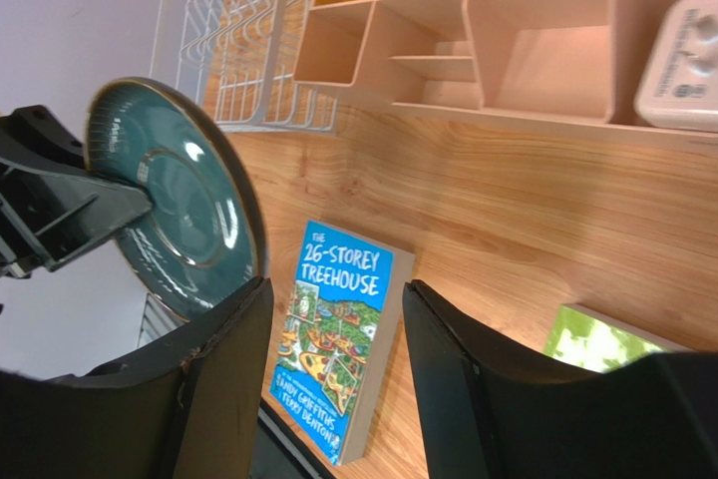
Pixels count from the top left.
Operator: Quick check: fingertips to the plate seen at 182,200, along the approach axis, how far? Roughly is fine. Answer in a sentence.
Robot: Along the tool axis, the plate seen at 182,200 sits beyond the tool tip by 77mm.
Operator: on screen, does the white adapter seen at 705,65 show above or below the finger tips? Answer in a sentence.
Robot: In the picture, the white adapter seen at 705,65 is above the finger tips.
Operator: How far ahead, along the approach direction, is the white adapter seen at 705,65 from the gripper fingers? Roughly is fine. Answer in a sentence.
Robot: The axial distance from the jaws to the white adapter seen at 705,65 is 93mm.
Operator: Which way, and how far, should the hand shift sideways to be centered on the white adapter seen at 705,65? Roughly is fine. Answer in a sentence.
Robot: Compared with the fingertips, the white adapter seen at 705,65 sits off to the side by 160mm to the right.
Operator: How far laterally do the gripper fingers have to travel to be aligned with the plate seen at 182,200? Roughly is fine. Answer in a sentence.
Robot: The side offset from the fingertips to the plate seen at 182,200 works out to 81mm to the left.
